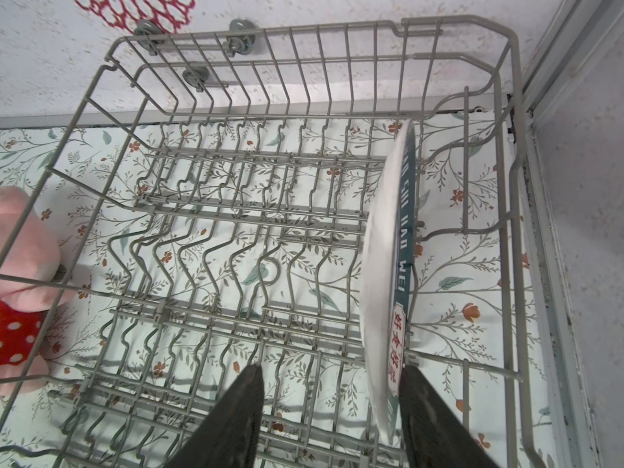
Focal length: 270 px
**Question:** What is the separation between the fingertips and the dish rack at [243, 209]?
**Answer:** 250 millimetres away.

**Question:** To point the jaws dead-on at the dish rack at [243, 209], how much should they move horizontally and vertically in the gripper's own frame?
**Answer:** You'd move 99 millimetres to the left and 32 millimetres down.

